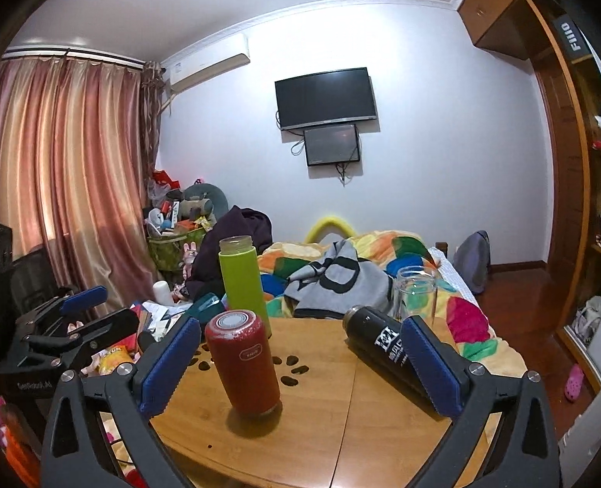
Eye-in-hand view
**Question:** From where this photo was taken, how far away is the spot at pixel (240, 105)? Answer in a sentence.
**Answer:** In camera coordinates, the spot at pixel (240, 105) has a depth of 1.78 m.

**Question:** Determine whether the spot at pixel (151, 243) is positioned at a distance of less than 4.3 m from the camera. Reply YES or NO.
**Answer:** YES.

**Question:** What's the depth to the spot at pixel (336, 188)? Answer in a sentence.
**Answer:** Seen from the camera, the spot at pixel (336, 188) lies at a depth of 1.81 m.

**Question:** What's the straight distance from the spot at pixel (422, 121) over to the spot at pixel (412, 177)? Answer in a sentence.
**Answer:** The spot at pixel (422, 121) and the spot at pixel (412, 177) sit about 0.47 m from each other.

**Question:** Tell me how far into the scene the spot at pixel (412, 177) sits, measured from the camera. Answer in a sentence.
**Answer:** From the lens, the spot at pixel (412, 177) is about 1.63 m away.

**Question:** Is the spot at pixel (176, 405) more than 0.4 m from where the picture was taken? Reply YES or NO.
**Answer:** NO.

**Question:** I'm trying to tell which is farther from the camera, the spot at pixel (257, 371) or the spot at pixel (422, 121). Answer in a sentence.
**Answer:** Comparing the spot at pixel (257, 371) with the spot at pixel (422, 121), the object at greater depth is the spot at pixel (422, 121).

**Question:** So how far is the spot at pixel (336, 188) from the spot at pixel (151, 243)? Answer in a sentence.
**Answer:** The straight-line distance between the spot at pixel (336, 188) and the spot at pixel (151, 243) is 1.65 m.

